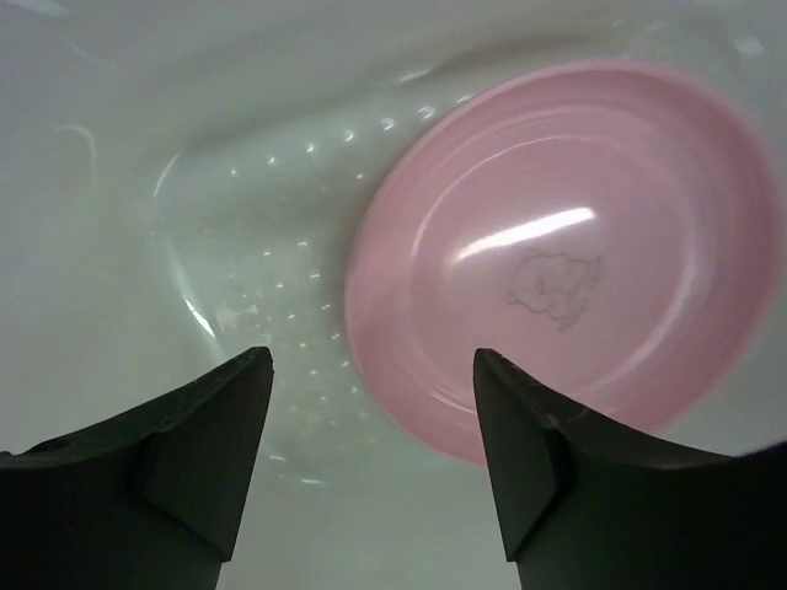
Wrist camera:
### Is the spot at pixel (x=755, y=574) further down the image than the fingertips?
Yes.

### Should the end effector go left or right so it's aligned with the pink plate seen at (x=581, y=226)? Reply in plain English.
The pink plate seen at (x=581, y=226) is positioned to the gripper's right.

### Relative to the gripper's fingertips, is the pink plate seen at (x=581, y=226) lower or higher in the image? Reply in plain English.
In the image, the pink plate seen at (x=581, y=226) appears higher than the gripper's fingertips.

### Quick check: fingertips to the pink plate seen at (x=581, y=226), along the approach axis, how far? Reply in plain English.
The approach-axis offset between the TCP and the pink plate seen at (x=581, y=226) is 9.0 cm.

